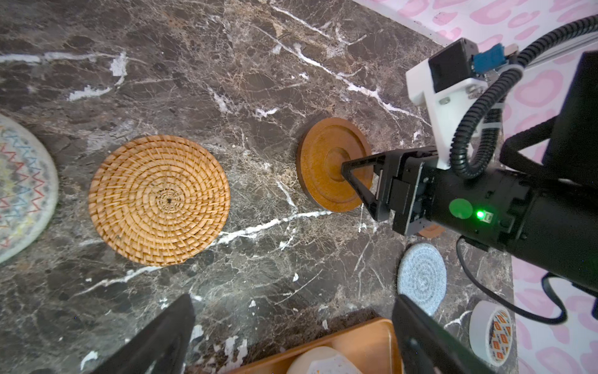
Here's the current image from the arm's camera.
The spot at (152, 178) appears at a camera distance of 7.1 inches.
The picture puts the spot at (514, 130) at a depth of 19.6 inches.
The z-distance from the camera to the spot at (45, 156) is 6.0 inches.
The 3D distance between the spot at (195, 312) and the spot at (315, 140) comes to 8.0 inches.
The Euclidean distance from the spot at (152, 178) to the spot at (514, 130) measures 28.9 inches.
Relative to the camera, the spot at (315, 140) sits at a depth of 9.6 inches.
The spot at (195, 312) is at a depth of 7.6 inches.
